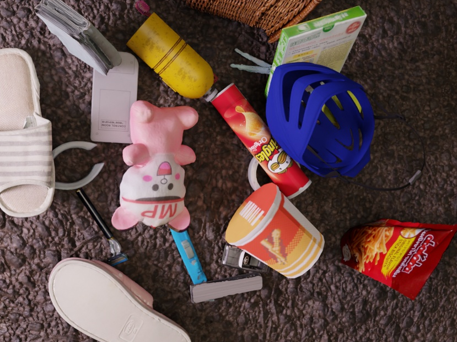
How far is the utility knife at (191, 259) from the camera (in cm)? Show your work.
Edge pixels: (178, 231), (200, 284)
Physical size across the view ≈ 9.9 cm
Size in pixels = √((200 - 178)² + (284 - 231)²) = 57 px
Focal length ≈ 510 px
Distance from the camera = focal length · physical size / size in pixels = 510 · 9.9 / 57 = 88.6 cm
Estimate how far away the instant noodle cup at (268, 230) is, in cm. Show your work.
Edge pixels: (242, 203), (309, 270)
Physical size across the view ≈ 15.9 cm
Size in pixels = √((309 - 242)² + (270 - 203)²) = 95 px
Distance from the camera = focal length · physical size / size in pixels = 510 · 15.9 / 95 = 85.4 cm
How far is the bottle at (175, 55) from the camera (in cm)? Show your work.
Edge pixels: (140, 27), (208, 92)
Physical size across the view ≈ 15.6 cm
Size in pixels = √((208 - 140)² + (92 - 27)²) = 94 px
Distance from the camera = focal length · physical size / size in pixels = 510 · 15.6 / 94 = 84.6 cm
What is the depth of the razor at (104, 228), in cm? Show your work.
Edge pixels: (75, 190), (121, 263)
Physical size across the view ≈ 14.5 cm
Size in pixels = √((121 - 75)² + (263 - 190)²) = 86 px
Distance from the camera = focal length · physical size / size in pixels = 510 · 14.5 / 86 = 86.0 cm
